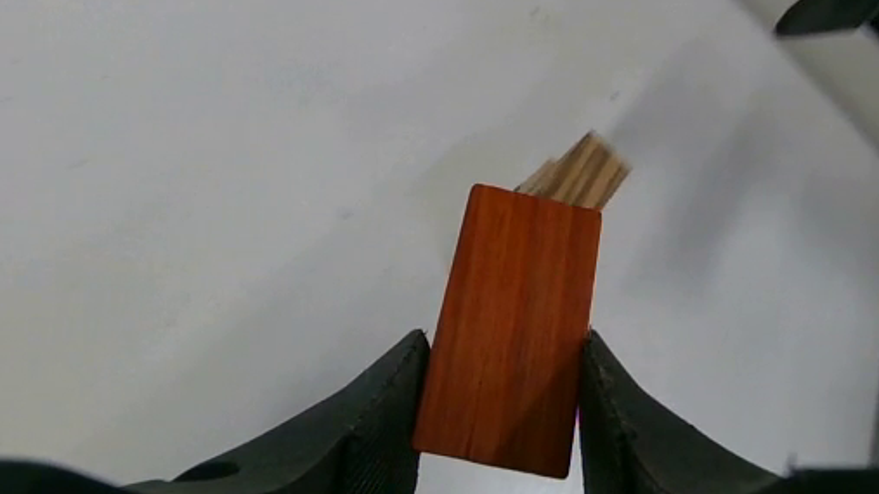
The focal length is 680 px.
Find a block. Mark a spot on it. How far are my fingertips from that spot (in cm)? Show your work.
Where the fingertips would meet: pixel (499, 344), depth ~ 14.9 cm
Block: pixel (498, 408), depth ~ 13.0 cm
Forward = object depth - fingertip depth = 13.0 - 14.9 = -1.9 cm
Right of the fingertips ~ 0.1 cm
Down from the fingertips ~ 1.0 cm
Distance = sqrt(forward**2 + right**2 + down**2) = sqrt((-1.9)**2 + 0.1**2 + 1.0**2) = 2.1 cm
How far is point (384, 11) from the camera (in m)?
0.447
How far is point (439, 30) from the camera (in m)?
0.468
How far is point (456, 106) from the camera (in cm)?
44.2
